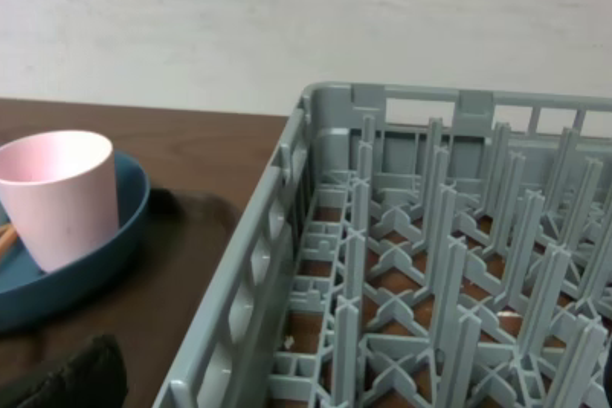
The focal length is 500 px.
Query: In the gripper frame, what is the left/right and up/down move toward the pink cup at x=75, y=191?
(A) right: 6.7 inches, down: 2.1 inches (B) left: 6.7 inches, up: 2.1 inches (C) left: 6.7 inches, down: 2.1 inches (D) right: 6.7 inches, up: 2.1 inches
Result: C
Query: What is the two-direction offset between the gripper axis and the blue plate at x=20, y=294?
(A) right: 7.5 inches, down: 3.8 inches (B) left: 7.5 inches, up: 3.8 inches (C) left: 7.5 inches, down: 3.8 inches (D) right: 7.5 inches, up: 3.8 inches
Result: C
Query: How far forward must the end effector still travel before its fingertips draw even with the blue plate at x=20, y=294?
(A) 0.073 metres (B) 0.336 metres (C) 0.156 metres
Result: C
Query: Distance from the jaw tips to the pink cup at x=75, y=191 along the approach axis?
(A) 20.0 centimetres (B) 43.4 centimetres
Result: A
